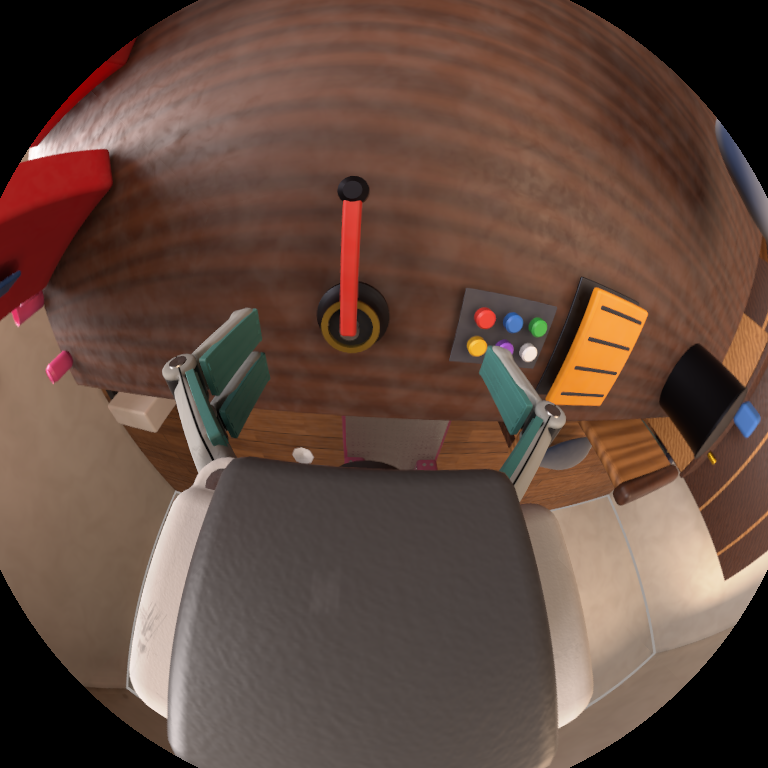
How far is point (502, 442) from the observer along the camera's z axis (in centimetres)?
172.5

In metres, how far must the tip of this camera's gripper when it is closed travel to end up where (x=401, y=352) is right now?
0.247

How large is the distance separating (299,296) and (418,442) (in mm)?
1124

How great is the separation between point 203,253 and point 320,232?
176mm

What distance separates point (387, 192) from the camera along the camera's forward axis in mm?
238

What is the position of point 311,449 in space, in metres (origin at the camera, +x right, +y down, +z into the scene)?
(-0.516, 0.467, 1.742)

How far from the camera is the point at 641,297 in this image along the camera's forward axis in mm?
287

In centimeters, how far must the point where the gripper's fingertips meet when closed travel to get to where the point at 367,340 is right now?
19.2

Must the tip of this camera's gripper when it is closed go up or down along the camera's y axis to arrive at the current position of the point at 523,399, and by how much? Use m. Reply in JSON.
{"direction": "down", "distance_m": 0.024}

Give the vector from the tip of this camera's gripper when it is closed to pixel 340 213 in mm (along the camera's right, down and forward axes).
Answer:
(-46, -183, 122)

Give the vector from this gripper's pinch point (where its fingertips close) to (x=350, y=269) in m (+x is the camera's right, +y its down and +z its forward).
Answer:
(-0.028, -0.097, 0.107)

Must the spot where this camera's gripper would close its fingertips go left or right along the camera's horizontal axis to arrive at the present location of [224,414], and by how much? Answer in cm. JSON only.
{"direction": "left", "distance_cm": 6.3}

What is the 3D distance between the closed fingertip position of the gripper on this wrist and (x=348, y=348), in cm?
19.9

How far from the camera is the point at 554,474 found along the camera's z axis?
6.968 ft

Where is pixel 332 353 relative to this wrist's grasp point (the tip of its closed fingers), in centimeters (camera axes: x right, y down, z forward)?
(-7.1, -2.8, 24.3)

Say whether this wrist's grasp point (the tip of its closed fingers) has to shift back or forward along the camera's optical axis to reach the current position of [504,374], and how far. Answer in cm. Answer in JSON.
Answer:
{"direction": "back", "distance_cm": 2.1}

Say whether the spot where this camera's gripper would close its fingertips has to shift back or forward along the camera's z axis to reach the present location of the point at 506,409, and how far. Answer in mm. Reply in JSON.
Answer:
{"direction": "back", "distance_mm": 24}

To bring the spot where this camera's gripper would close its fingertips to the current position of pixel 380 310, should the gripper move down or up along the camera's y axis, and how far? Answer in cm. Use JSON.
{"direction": "up", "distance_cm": 7.5}

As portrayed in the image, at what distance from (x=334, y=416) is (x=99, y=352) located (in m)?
1.281

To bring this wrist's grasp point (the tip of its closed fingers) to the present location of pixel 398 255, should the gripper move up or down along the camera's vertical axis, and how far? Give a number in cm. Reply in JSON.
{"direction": "up", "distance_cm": 14.0}
